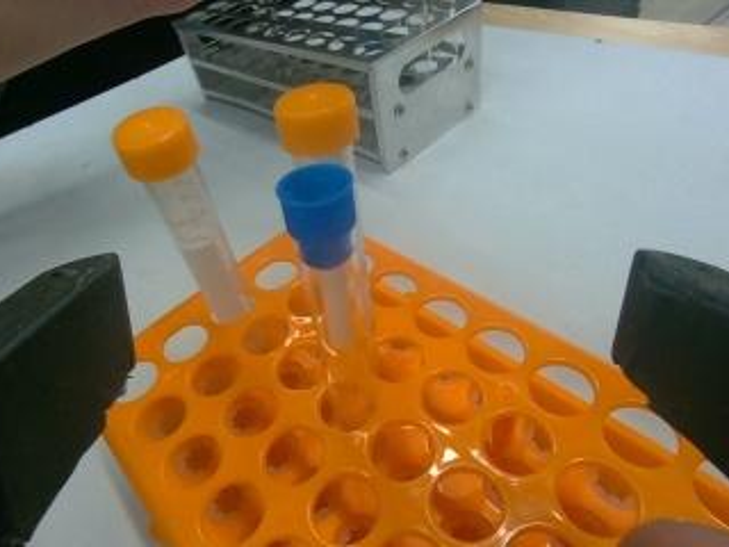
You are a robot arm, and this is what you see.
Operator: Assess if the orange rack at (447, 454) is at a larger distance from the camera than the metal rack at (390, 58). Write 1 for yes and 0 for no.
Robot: 0
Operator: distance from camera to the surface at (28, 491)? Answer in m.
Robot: 0.060 m
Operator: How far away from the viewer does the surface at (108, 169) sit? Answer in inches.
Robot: 15.5 in
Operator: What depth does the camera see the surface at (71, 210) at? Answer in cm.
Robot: 36.0 cm
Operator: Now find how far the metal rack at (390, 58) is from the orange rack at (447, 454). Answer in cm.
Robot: 22.6 cm
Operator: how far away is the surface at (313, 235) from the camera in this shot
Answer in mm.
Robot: 103 mm
